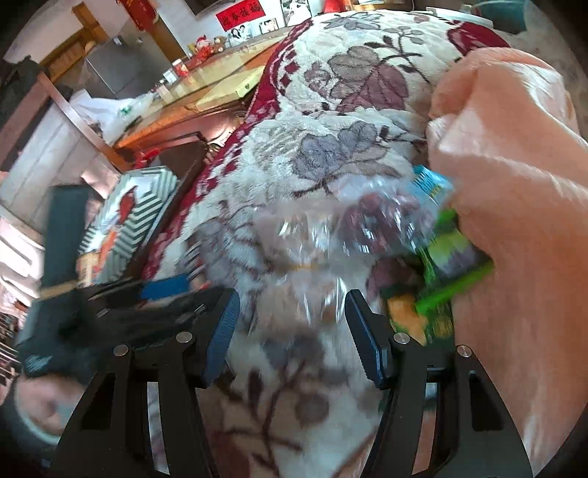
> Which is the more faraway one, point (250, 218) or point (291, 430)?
point (250, 218)
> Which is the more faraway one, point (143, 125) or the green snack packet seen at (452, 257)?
point (143, 125)
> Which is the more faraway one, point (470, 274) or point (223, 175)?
point (223, 175)
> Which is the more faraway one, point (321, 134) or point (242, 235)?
point (321, 134)
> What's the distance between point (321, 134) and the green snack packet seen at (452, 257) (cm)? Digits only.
21.4
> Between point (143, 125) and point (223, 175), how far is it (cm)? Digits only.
84.0
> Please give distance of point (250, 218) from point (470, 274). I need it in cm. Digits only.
19.9
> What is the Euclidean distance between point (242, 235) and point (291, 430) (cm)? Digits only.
18.1
